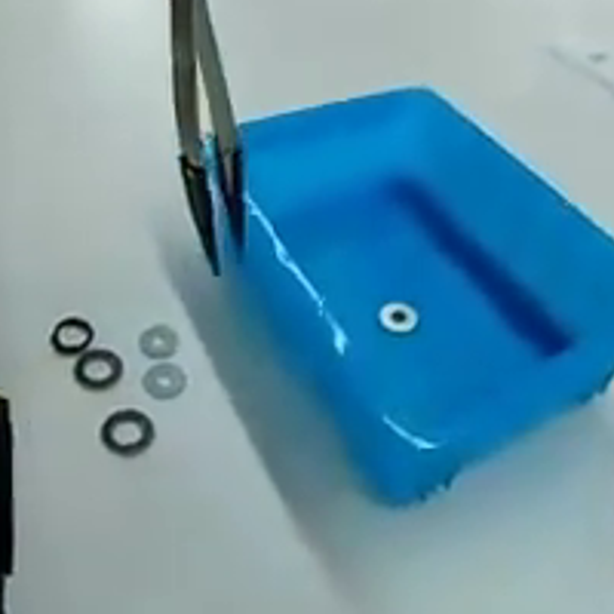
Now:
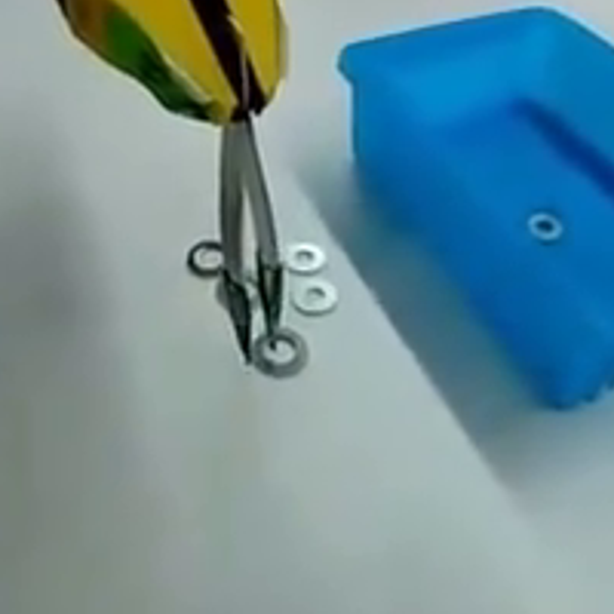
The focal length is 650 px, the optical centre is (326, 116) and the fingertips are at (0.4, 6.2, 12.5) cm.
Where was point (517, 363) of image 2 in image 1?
[353, 459]
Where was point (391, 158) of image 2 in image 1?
[253, 240]
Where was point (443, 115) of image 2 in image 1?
[311, 197]
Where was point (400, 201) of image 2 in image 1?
[258, 285]
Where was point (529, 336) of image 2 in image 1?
[362, 435]
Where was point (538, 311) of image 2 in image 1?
[363, 416]
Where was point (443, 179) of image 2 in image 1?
[298, 267]
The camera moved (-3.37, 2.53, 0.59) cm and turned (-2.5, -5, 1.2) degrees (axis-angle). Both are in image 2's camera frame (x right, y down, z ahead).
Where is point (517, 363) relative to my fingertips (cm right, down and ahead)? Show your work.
Same point in image 1: (353, 459)
Lens distortion: too large to triangulate
Depth by eye ≈ 19.8 cm
Right of the camera ≈ 6.3 cm
Down from the camera ≈ 8.2 cm
Offset = (right, down, depth) - fingertips = (6.3, 8.2, 19.8) - (0.4, 6.2, 12.5) = (5.9, 2.0, 7.3) cm
Would the fingertips close on that exact spot? no
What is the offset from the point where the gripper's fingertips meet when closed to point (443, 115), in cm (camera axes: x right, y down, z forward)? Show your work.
Same point in image 1: (311, 197)
Lens distortion: small
With the camera's turn undone = (311, 197) rotated by (2.5, 5, -1.2) degrees = (369, 168)
Disparity in x = 369 - 443 = -74 px
Pixels from centre = 369 - 326 = 43 px
Depth = (focal length * move right - pixels from centre * move ahead) / disparity = (650 * (-3.37) - 43 * 0.59) / (-74) = (-2190.5 - 25.37) / (-74) = -2215.87 / (-74) = 29.9 cm
Right of the camera = (x - centre x) * depth / focal length = (443 - 326) * 29.9 / 650 = 5.4 cm
Down from the camera = (y - centre y) * depth / focal length = (115 - 116) * 29.9 / 650 = 0.0 cm
Offset = (right, down, depth) - fingertips = (5.4, 0.0, 29.9) - (0.4, 6.2, 12.5) = (5.0, -6.2, 17.4) cm
Would the fingertips close on that exact spot? no
